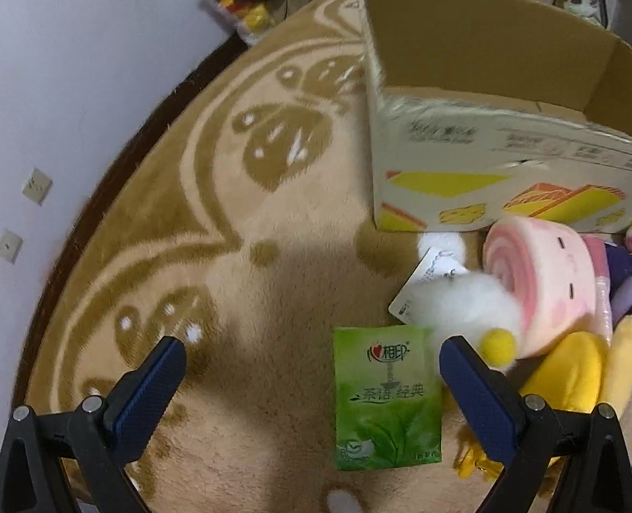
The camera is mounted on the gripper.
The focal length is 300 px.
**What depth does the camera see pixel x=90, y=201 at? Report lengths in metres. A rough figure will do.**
0.79 m

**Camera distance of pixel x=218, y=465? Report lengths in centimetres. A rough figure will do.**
15 cm

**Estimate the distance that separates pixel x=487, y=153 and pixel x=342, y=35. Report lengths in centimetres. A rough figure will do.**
31 cm

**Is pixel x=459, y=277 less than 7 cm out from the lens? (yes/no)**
No

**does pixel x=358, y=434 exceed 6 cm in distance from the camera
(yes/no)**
Yes

